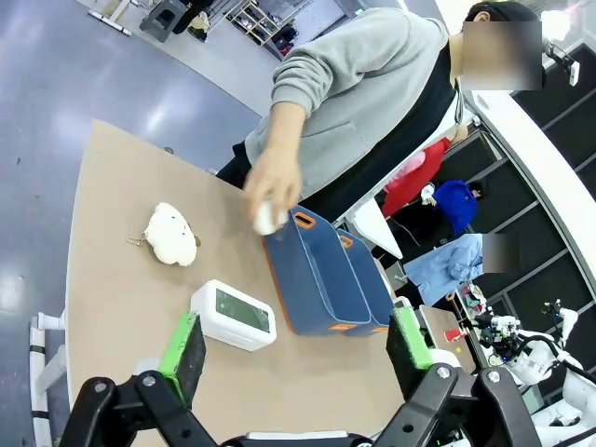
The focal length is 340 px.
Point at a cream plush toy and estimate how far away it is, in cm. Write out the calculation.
Pixel: (171, 235)
Opposite edges: (153, 213), (189, 265)
Size in pixels = √((189 − 153)² + (265 − 213)²) = 63 px
True size ≈ 9.3 cm
Depth = focal length × true size / size in pixels = 340 × 9.3 / 63 = 50.2 cm
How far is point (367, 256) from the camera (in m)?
1.006
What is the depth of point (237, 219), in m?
0.705
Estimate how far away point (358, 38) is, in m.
0.609
